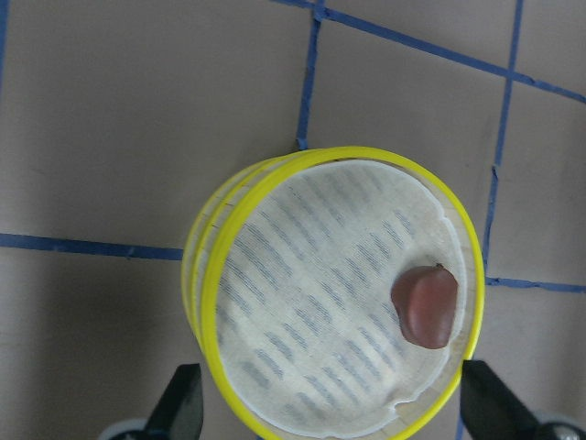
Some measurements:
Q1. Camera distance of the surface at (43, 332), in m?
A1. 0.339 m or so.

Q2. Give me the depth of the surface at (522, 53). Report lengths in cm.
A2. Depth: 49.2 cm.

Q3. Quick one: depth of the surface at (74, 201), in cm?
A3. About 33.8 cm from the camera.

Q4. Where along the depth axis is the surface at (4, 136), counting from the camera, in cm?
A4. It's about 31.8 cm away.

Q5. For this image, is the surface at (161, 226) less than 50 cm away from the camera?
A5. Yes.

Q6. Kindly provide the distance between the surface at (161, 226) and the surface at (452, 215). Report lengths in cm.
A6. Just about 24.1 cm.

